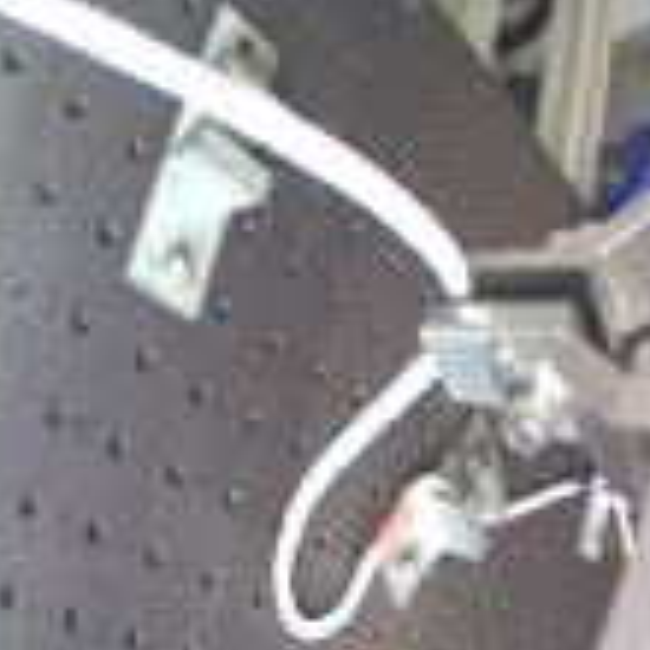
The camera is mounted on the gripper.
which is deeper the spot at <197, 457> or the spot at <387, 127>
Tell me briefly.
The spot at <387, 127> is deeper.
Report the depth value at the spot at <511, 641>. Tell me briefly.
I'd say 346 mm.
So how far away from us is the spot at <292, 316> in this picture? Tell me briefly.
Roughly 242 mm.
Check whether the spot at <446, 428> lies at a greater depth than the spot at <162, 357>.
yes
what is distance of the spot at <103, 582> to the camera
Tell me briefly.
Depth: 195 mm.
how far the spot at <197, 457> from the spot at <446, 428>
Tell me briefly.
I'd say 135 mm.
